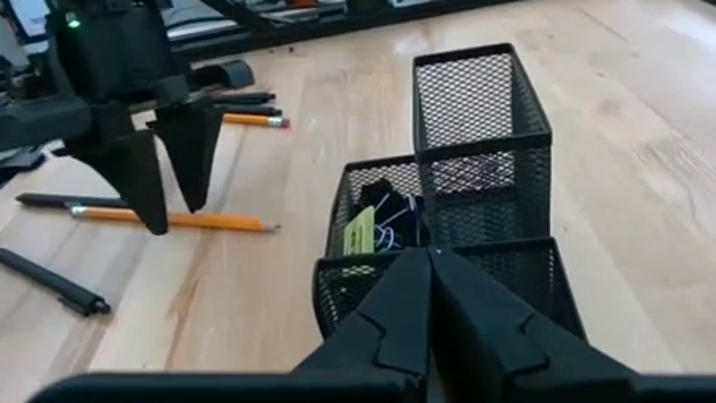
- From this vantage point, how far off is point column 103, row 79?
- Roughly 0.289m from the viewpoint.
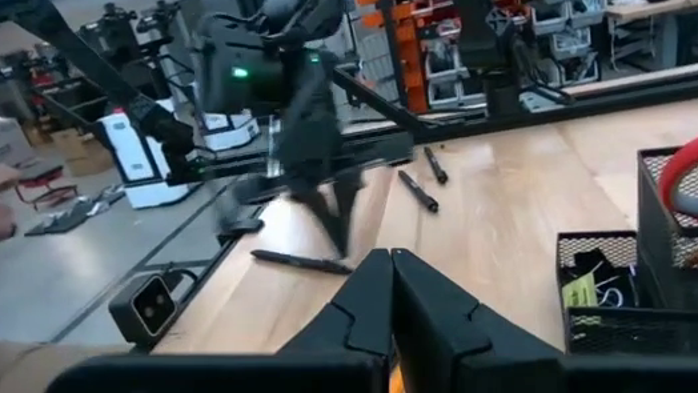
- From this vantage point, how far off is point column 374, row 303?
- Roughly 0.074m from the viewpoint.
